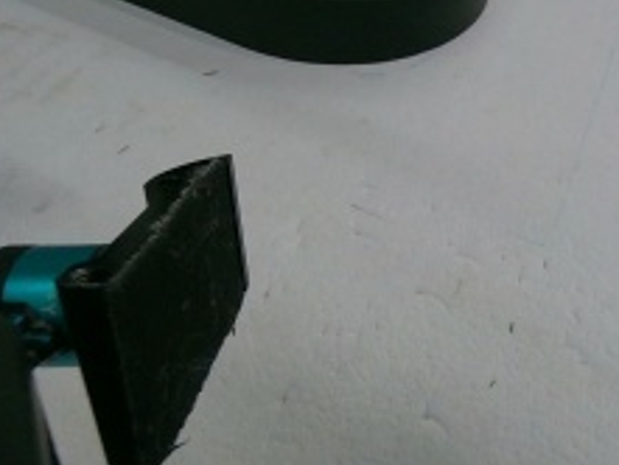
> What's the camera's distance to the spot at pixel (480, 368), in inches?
6.5in.
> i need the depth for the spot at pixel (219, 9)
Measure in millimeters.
254mm.
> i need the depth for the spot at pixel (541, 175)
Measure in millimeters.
209mm.
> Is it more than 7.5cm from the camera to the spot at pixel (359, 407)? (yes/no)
Yes.
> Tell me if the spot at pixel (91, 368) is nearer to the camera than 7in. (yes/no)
Yes.
